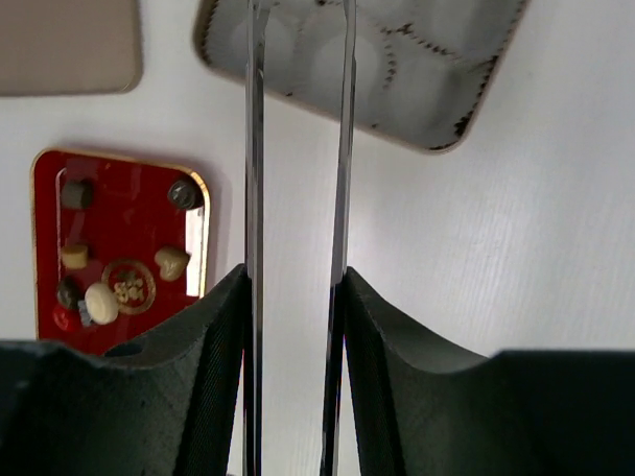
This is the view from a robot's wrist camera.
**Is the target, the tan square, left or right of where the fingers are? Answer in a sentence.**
To grasp the tan square, the jaws have to slide left.

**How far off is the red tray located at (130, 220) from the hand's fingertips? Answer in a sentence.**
The straight-line distance between the gripper tips and the red tray is 25.5 centimeters.

